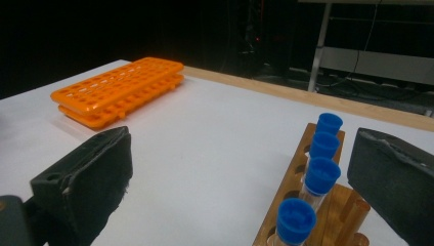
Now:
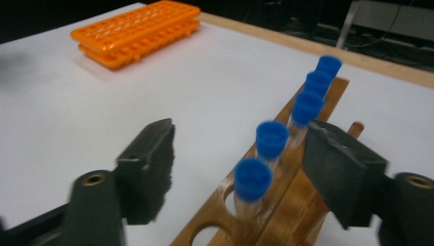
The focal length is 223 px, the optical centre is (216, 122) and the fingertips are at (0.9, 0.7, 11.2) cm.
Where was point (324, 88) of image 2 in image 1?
[335, 149]
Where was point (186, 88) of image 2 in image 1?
[176, 144]
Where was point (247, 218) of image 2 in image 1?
out of view
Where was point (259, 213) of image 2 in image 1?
out of view
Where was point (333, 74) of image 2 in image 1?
[335, 132]
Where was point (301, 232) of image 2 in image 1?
out of view
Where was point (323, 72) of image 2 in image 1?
[327, 132]
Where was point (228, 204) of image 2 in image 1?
out of view
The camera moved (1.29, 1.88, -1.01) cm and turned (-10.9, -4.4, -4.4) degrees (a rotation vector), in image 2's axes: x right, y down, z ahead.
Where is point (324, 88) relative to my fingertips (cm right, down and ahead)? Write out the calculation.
Match in image 1: (335, 149)
Lens distortion: small
Without the rotation = (335, 149) rotated by (10.9, 4.4, 4.4) degrees = (356, 117)
Parallax in x = 356 - 324 = 32 px
Pixels from centre = 356 - 216 = 140 px
Depth = (focal length * move right - pixels from centre * move ahead) / parallax = (223 * 1.29 - 140 * (-1.01)) / 32 = (287.67 - (-141.4)) / 32 = 429.07 / 32 = 13.4 cm
Right of the camera = (x - centre x) * depth / focal length = (324 - 216) * 13.4 / 223 = 6.5 cm
Down from the camera = (y - centre y) * depth / focal length = (88 - 122) * 13.4 / 223 = -2.0 cm
Offset = (right, down, depth) - fingertips = (6.5, -2.0, 13.4) - (0.9, 0.7, 11.2) = (5.6, -2.7, 2.2) cm
Would closing now pinch that exact spot? no
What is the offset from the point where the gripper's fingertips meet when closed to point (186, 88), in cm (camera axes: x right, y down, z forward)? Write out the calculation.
Match in image 1: (176, 144)
Lens distortion: small
Without the rotation = (176, 144) rotated by (10.9, 4.4, 4.4) degrees = (194, 99)
Parallax in y = 99 - 88 = 11 px
Pixels from centre = 99 - 122 = -23 px
Depth = (focal length * move down - pixels from centre * move ahead) / parallax = (223 * 1.88 - (-23) * (-1.01)) / 11 = (419.24 - 23.23) / 11 = 396.01 / 11 = 36.0 cm
Right of the camera = (x - centre x) * depth / focal length = (186 - 216) * 36.0 / 223 = -4.8 cm
Down from the camera = (y - centre y) * depth / focal length = (88 - 122) * 36.0 / 223 = -5.5 cm
Offset = (right, down, depth) - fingertips = (-4.8, -5.5, 36.0) - (0.9, 0.7, 11.2) = (-5.7, -6.2, 24.8) cm
Would closing now pinch that exact spot? no
